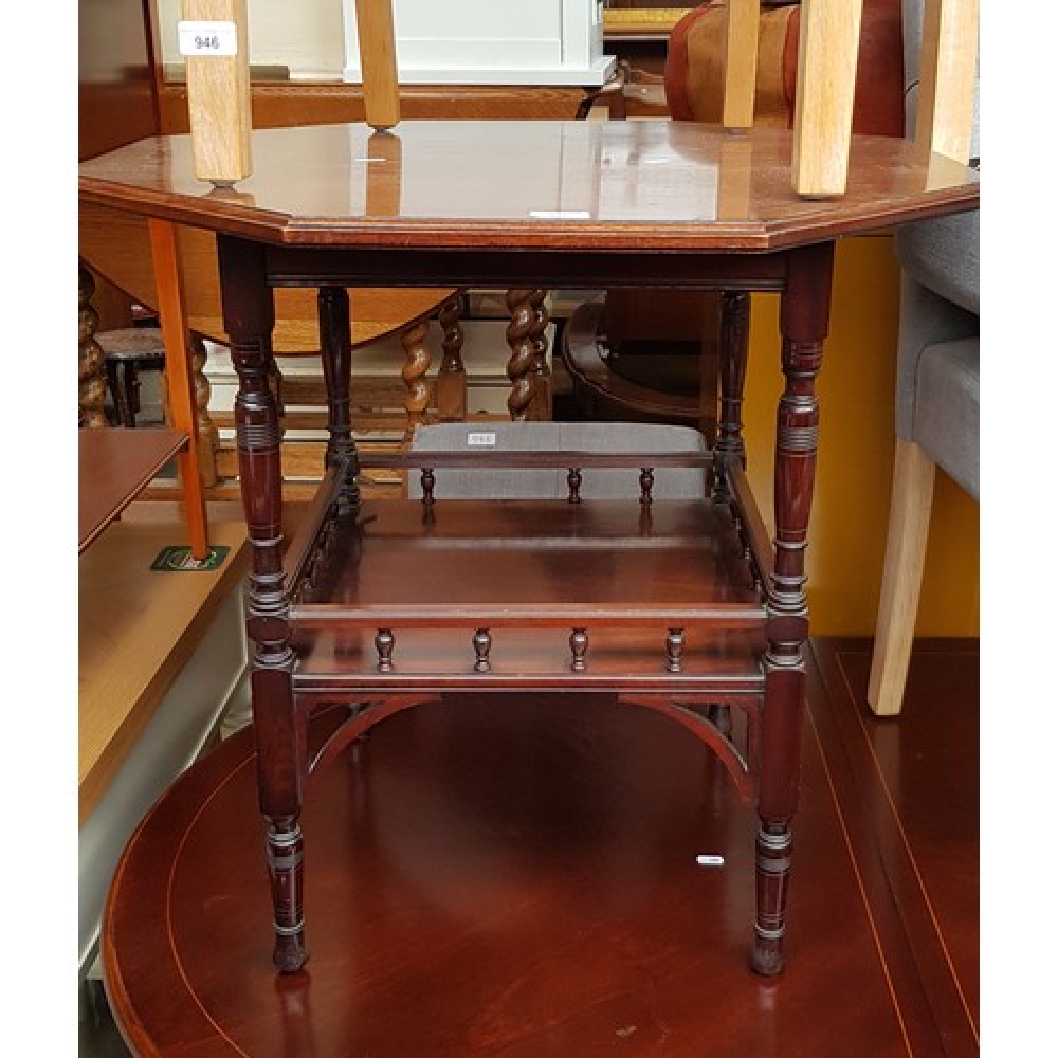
distance from the turned table leg at (792, 593) to the dark mahogany leg at (269, 587) is roughly forty-eight centimetres
By my estimate, the turned table leg at (792, 593) is one hundred eighty centimetres from the camera.
In the real world, the longest dimension of the dark mahogany leg at (269, 587) is about sixty-six centimetres.
